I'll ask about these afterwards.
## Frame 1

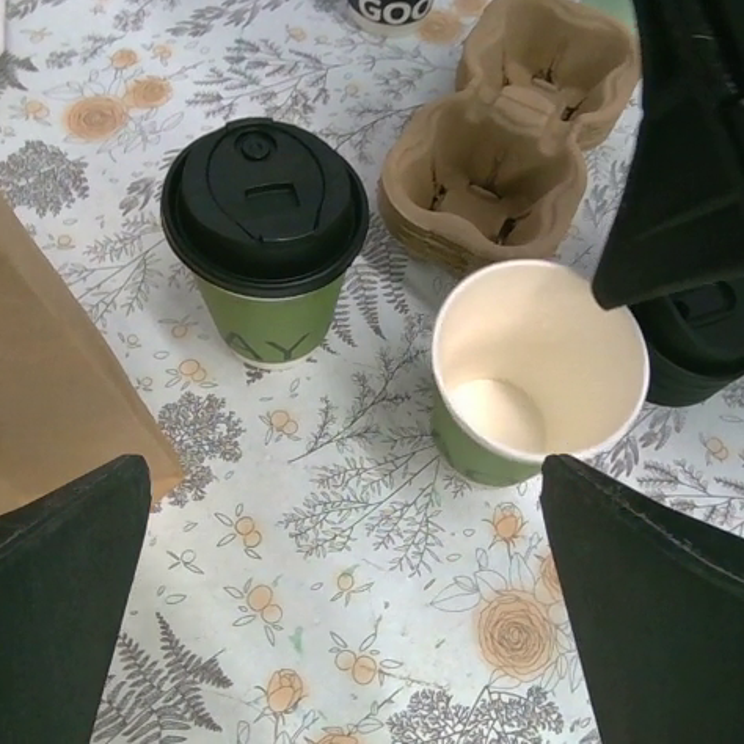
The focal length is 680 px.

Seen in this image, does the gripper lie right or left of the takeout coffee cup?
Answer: left
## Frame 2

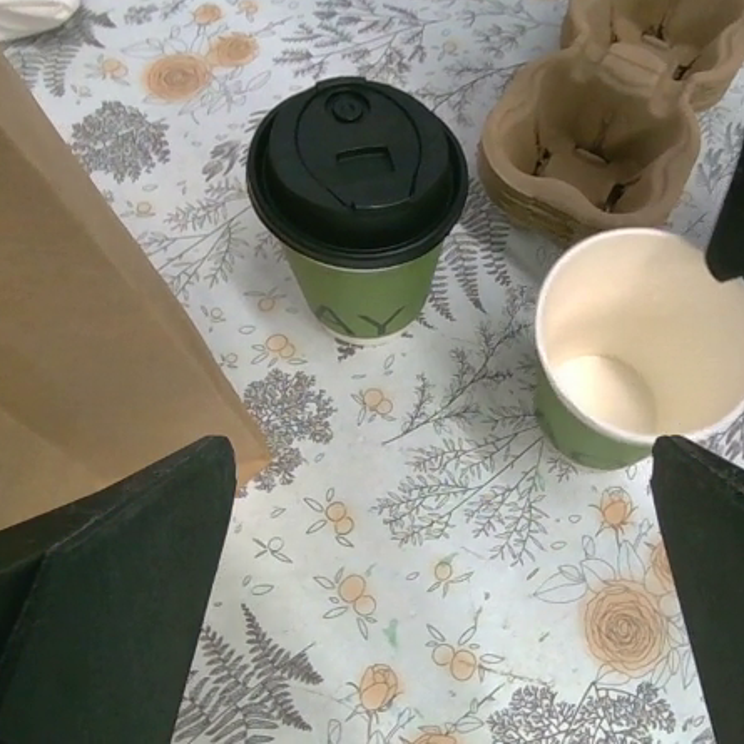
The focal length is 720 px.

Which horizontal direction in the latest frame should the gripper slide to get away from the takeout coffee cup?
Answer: left
